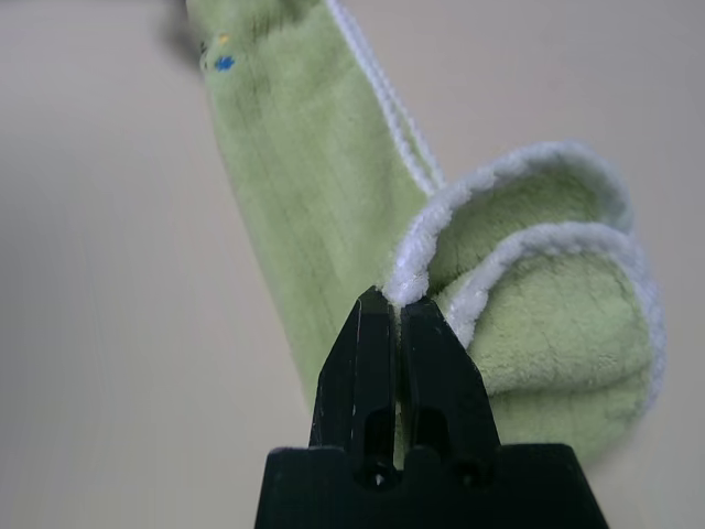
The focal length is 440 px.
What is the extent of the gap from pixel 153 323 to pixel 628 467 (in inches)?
9.39

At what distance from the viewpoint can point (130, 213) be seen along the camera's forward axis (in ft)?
0.778

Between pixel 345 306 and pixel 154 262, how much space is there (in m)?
0.102

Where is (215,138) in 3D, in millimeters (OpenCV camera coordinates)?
(-82, -79, 268)

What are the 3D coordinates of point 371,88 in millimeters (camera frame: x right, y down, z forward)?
(16, -120, 295)

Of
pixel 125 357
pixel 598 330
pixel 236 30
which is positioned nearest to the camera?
pixel 598 330

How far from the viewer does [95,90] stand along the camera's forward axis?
0.276 metres

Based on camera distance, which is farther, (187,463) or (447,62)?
(447,62)

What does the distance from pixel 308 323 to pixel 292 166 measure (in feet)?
0.318

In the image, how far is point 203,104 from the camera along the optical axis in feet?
0.923

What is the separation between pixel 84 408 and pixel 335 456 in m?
0.171

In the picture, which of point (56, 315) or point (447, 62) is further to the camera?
point (447, 62)

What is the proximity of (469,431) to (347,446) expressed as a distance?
0.021 metres

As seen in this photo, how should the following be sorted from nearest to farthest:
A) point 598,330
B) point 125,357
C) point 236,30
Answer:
1. point 598,330
2. point 125,357
3. point 236,30

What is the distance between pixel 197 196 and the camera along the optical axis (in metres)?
0.247

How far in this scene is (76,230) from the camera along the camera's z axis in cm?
22.8

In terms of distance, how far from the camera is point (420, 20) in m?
0.354

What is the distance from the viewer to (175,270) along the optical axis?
0.224 m

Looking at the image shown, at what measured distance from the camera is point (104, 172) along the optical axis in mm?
247

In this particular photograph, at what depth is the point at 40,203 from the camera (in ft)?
0.766

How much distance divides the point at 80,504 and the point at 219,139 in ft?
0.653

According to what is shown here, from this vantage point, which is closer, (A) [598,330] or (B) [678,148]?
(A) [598,330]

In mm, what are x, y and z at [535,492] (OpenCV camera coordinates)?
(26, 32, 61)
